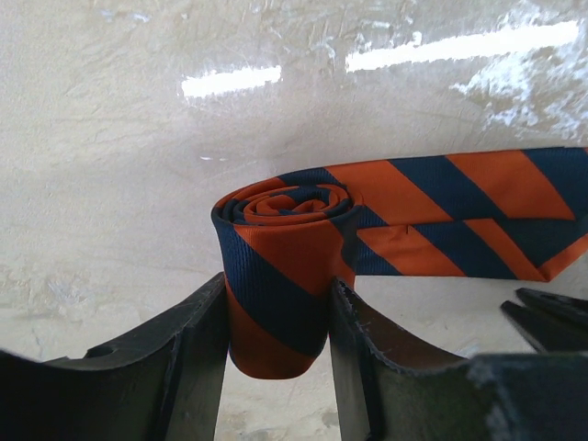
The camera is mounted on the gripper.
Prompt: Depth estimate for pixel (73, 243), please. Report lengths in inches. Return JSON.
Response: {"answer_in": 8.7}

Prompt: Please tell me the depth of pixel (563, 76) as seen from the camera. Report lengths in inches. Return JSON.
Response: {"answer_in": 6.3}

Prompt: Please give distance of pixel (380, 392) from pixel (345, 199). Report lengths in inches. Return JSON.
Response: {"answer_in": 3.9}

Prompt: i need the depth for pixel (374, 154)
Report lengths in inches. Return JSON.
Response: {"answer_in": 7.1}

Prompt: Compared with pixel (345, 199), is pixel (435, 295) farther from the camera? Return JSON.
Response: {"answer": true}

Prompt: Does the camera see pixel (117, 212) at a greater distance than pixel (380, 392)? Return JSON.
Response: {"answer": true}

